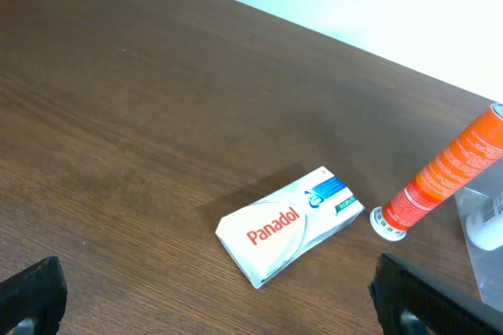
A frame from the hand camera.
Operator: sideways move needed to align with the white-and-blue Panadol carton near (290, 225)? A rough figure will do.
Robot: 52 millimetres right
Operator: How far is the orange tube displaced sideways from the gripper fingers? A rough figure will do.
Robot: 164 millimetres right
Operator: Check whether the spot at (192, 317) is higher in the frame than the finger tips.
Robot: no
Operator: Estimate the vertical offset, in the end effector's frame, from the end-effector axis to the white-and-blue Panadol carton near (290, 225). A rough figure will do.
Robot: 76 millimetres down
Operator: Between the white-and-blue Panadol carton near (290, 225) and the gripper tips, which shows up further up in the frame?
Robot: the white-and-blue Panadol carton near (290, 225)
